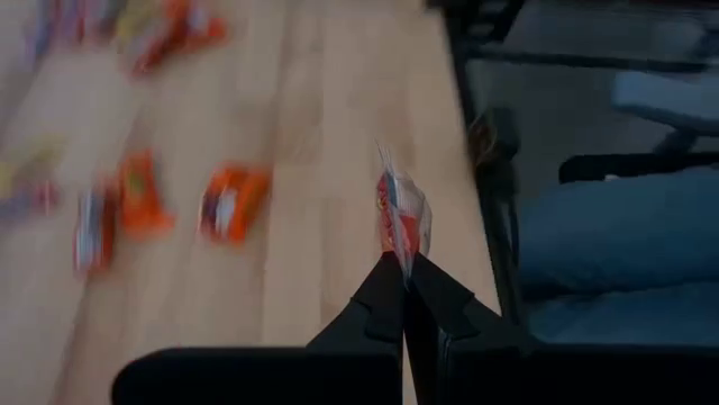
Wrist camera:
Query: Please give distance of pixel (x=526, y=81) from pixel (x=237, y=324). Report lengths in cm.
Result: Around 168.9 centimetres.
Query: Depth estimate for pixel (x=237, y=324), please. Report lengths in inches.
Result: The depth is 11.1 inches.
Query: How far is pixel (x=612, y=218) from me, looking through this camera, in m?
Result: I'd estimate 0.630 metres.
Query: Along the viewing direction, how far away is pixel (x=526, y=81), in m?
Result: Estimated at 1.606 metres.
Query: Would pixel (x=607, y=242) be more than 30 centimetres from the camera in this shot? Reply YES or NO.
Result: YES.
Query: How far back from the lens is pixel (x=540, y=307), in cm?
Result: It's roughly 68.9 centimetres from the lens.
